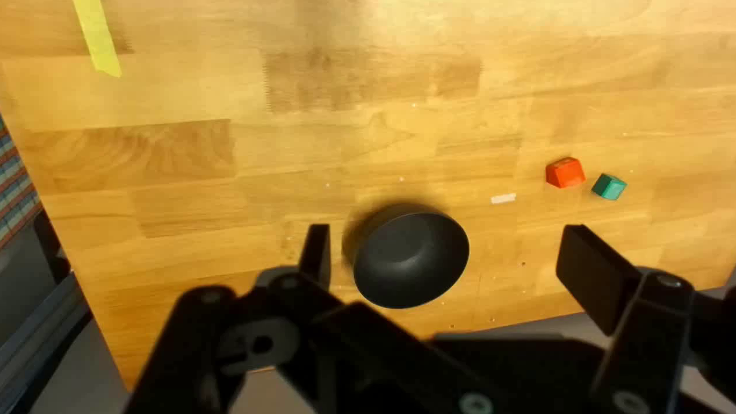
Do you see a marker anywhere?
no
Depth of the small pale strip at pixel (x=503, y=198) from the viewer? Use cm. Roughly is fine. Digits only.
64
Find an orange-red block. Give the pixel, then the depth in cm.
(x=565, y=172), 63 cm
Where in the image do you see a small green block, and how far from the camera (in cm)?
(x=609, y=187), 66 cm
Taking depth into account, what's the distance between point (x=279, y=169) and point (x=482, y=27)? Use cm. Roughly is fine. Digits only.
30
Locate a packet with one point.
not in frame
